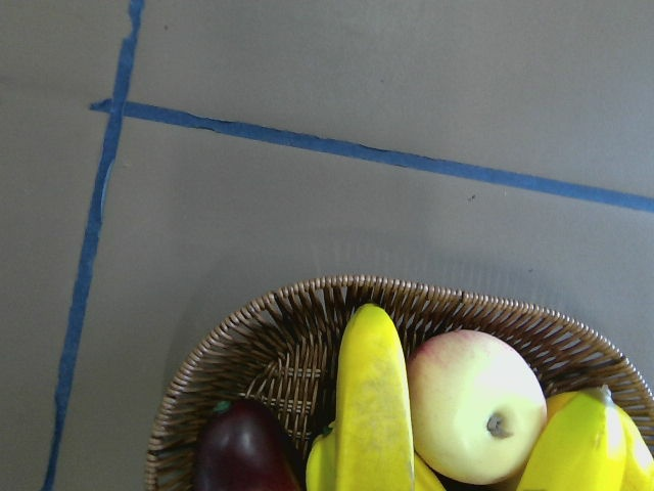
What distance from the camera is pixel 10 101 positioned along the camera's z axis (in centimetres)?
30.4

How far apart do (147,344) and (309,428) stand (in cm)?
11.8

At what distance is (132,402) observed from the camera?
0.31 meters

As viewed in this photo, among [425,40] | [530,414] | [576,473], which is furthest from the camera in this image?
[425,40]

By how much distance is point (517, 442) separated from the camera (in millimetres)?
241

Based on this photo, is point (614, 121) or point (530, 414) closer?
point (530, 414)

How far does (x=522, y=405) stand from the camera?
0.801ft

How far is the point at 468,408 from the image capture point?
241mm

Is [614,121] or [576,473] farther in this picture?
[614,121]

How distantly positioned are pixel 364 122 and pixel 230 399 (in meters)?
0.20

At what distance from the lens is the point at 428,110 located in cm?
32.2

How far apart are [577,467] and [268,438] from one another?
0.15 metres

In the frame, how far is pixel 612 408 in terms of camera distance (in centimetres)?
22.9

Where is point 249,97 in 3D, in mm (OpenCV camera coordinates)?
(-52, -97, 314)

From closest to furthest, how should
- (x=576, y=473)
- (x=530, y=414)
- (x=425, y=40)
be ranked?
(x=576, y=473) → (x=530, y=414) → (x=425, y=40)

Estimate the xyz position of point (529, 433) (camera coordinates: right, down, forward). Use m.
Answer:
(0.103, 0.097, 0.242)

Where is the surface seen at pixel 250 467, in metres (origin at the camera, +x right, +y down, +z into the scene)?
(-0.041, 0.119, 0.252)

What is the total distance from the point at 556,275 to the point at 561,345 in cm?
5.5

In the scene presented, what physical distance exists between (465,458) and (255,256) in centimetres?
17.2

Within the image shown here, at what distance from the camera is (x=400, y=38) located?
32.1 cm

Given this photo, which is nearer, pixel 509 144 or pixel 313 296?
pixel 313 296

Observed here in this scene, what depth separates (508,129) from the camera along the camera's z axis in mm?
325

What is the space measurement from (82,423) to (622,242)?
385 mm
